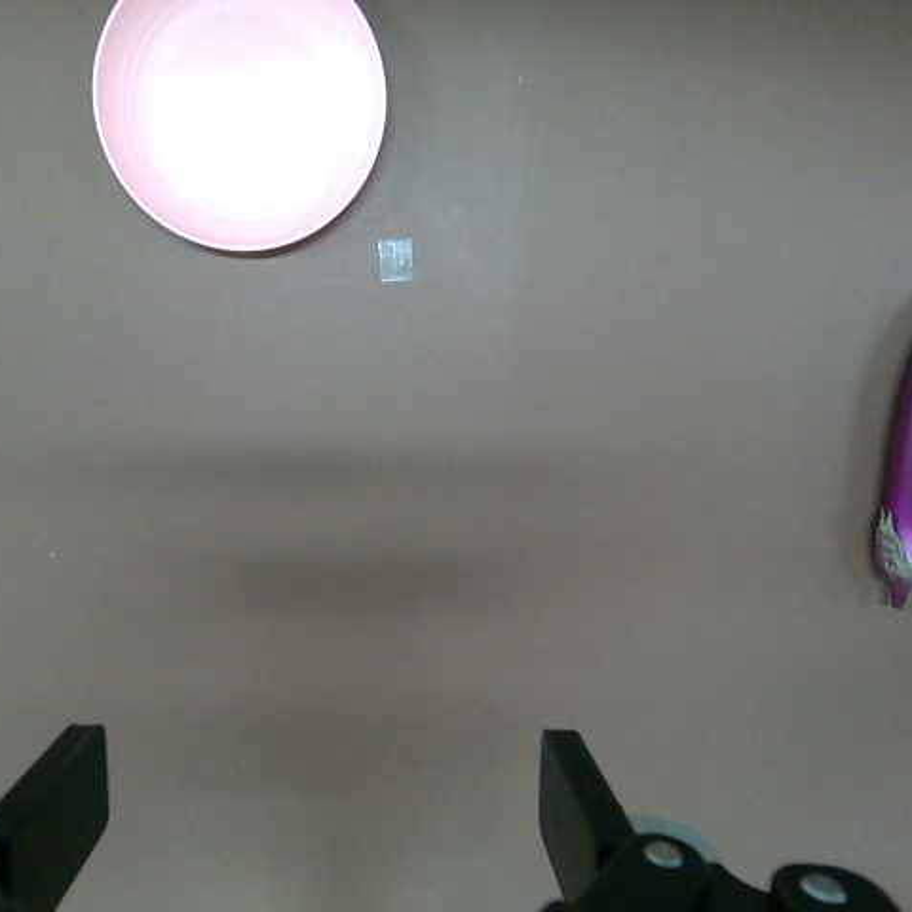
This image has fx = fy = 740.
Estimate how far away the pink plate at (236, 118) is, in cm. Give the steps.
True size ≈ 19.5 cm
Opposite edges: (97, 126), (384, 126)
Size in the image = 384 − 97 = 287 px
Distance = focal length × true size / size in the image = 740 × 19.5 / 287 = 50.3 cm
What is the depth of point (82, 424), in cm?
55.8
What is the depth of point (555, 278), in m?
0.541
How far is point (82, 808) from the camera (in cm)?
13.8
